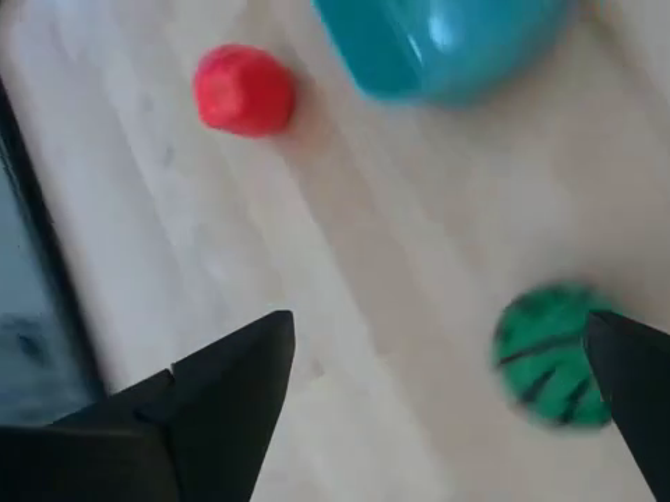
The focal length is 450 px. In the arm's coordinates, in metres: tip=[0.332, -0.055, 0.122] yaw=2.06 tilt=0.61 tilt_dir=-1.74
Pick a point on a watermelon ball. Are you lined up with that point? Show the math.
Watermelon ball: at (556, 373)
Where the gripper would land, going straight down: (527, 304)
Gap right in the image: about 0.013 m
Gap up in the image: about -0.025 m
Image right, in the arm's axes = (cos(yaw), sin(yaw)) = (cos(2.06), sin(2.06)) = (-0.470, 0.883)
Image up, in the arm's axes = (-sin(yaw), cos(yaw)) = (-0.883, -0.470)
Move = gap right * image right + gap up * image up = 0.013 * (-0.470, 0.883) + (-0.025) * (-0.883, -0.470) = (0.016, 0.023) m
New position = tip + move = (0.332, -0.055) + (0.016, 0.023) = (0.348, -0.032) m
Distance to move = sqrt(0.016^2 + 0.023^2) = 0.028 m
Lined up (within 0.02 m)? 0.028 >= 0.02, so no
